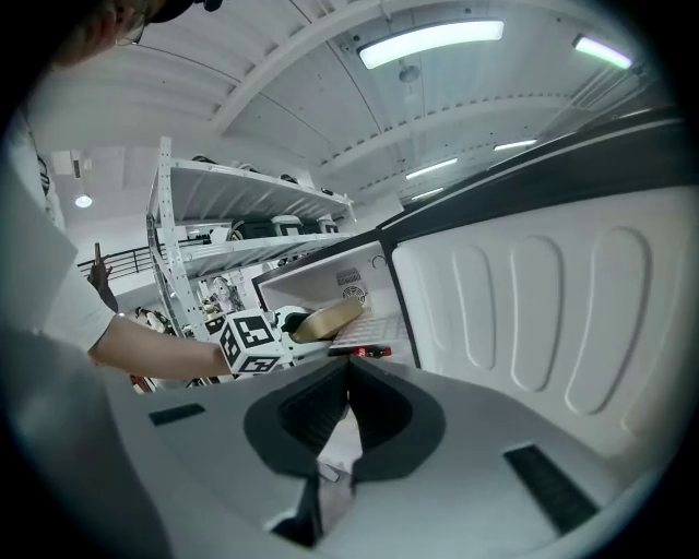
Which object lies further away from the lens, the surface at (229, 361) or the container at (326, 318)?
The container at (326, 318).
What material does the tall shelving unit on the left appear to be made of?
Painted metal
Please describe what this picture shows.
A wide-angle view over a dark gripper shows a person using a second device with black-and-white markers to hold a tan object at an open white compartment, with metal shelving in the background.
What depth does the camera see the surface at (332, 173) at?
264.2 cm.
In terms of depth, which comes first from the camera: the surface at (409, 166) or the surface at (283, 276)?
The surface at (283, 276).
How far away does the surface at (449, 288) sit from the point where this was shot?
17.1 cm.
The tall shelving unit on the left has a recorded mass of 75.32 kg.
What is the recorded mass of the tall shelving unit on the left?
75.32 kg
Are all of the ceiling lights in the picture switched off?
No, they are lit.
